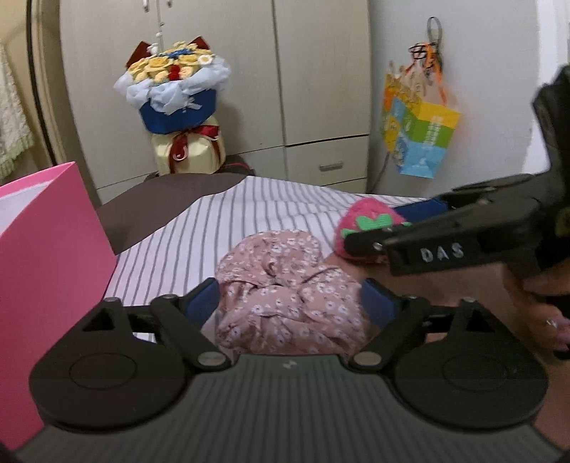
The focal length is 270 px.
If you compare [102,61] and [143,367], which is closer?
[143,367]

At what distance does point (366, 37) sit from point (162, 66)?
68.9 centimetres

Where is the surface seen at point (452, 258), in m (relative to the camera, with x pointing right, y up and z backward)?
(0.073, -0.017, -0.101)

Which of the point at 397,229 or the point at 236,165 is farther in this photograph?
the point at 236,165

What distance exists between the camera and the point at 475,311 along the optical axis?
0.074 metres

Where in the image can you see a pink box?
(46, 256)

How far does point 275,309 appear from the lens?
15.1 centimetres

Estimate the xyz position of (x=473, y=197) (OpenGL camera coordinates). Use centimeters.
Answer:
(13.8, 1.7, -16.2)

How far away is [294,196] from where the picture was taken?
353mm

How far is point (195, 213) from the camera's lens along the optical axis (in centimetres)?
27.3

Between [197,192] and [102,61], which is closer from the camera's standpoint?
[197,192]

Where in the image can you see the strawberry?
(367, 224)

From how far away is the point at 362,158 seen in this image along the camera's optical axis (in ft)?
3.315

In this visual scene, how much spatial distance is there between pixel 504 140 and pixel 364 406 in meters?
0.575

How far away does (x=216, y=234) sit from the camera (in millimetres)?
243

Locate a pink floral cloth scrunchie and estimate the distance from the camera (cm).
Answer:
(285,295), 15.8 cm

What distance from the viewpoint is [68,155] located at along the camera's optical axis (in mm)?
764

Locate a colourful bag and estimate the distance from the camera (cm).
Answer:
(416,139), 53.5 cm

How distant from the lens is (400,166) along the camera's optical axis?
0.600 metres

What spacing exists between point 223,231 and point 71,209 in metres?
0.142

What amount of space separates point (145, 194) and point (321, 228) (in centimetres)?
25.5
